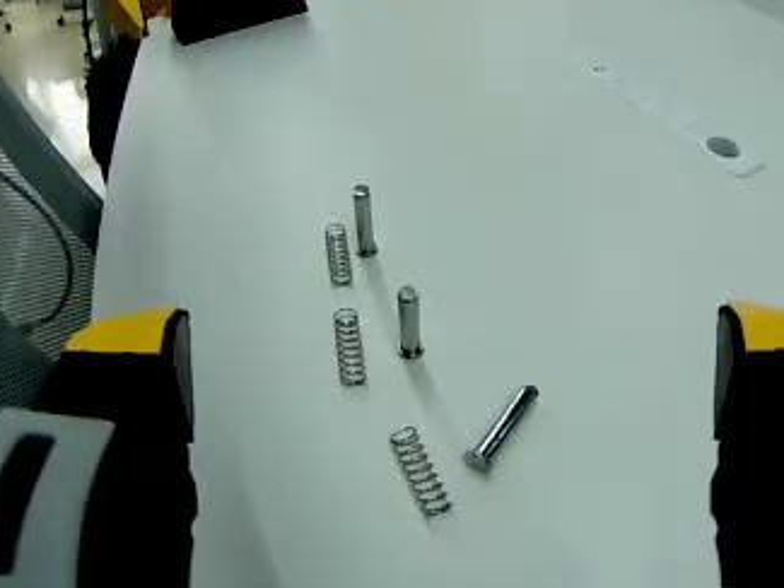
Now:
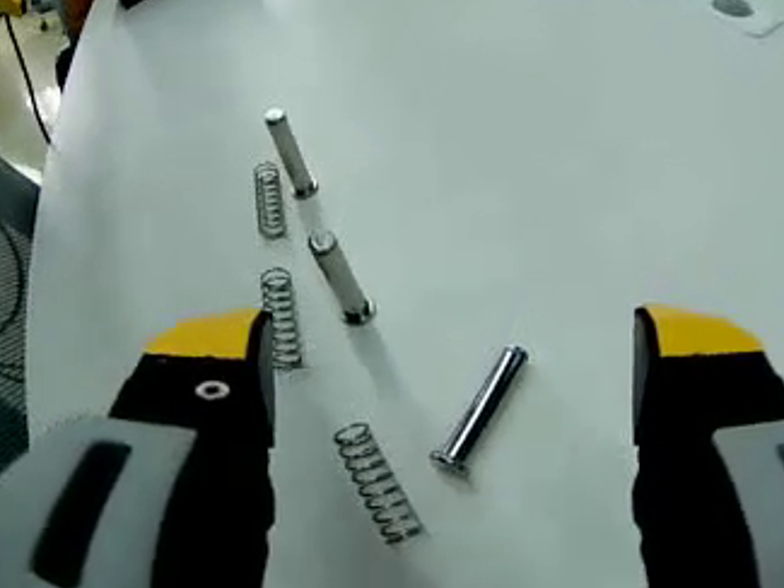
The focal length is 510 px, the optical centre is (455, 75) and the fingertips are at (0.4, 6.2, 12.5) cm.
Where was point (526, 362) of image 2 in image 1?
[537, 396]
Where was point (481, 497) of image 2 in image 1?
[500, 488]
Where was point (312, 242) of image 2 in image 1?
[401, 292]
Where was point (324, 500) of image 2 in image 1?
[375, 482]
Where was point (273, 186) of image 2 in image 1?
[341, 243]
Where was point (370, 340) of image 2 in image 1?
[419, 370]
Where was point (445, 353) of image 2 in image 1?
[475, 384]
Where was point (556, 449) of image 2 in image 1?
[554, 458]
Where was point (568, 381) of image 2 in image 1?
[565, 413]
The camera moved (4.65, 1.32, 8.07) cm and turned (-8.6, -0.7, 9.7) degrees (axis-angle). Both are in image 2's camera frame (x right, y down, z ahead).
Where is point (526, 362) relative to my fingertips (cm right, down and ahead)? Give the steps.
In image 1: (537, 396)
Lens distortion: too large to triangulate
Depth ≈ 18.8 cm
Right of the camera ≈ 3.0 cm
Down from the camera ≈ 12.0 cm
Offset = (right, down, depth) - fingertips = (3.0, 12.0, 18.8) - (0.4, 6.2, 12.5) = (2.6, 5.8, 6.3) cm
If I closed now, would that point be between the fingertips? no
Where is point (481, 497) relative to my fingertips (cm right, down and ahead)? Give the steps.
In image 1: (500, 488)
Lens distortion: too large to triangulate
Depth ≈ 14.0 cm
Right of the camera ≈ 1.0 cm
Down from the camera ≈ 15.6 cm
Offset = (right, down, depth) - fingertips = (1.0, 15.6, 14.0) - (0.4, 6.2, 12.5) = (0.6, 9.4, 1.5) cm
If I closed now, would that point be between the fingertips? no
